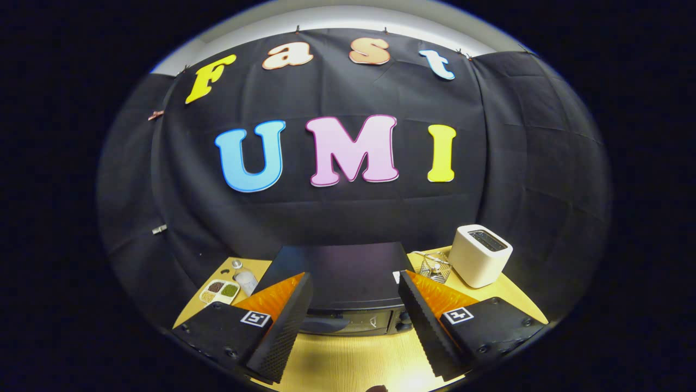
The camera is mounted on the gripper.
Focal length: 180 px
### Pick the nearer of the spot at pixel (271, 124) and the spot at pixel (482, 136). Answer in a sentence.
Looking at the spot at pixel (271, 124) and the spot at pixel (482, 136), what sits nearer the lens is the spot at pixel (271, 124).

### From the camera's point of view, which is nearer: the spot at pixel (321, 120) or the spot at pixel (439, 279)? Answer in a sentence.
Of the spot at pixel (321, 120) and the spot at pixel (439, 279), the one in front from the camera's view is the spot at pixel (439, 279).

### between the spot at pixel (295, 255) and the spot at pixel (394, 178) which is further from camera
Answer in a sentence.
Of the pair the spot at pixel (295, 255) and the spot at pixel (394, 178), the one farther out is the spot at pixel (394, 178).

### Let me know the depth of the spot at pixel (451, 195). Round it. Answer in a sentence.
From the viewpoint of this photo, the spot at pixel (451, 195) is 80 centimetres away.

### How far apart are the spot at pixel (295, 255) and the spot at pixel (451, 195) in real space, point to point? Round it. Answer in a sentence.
The spot at pixel (451, 195) lies at a distance from the spot at pixel (295, 255) of about 77 centimetres.

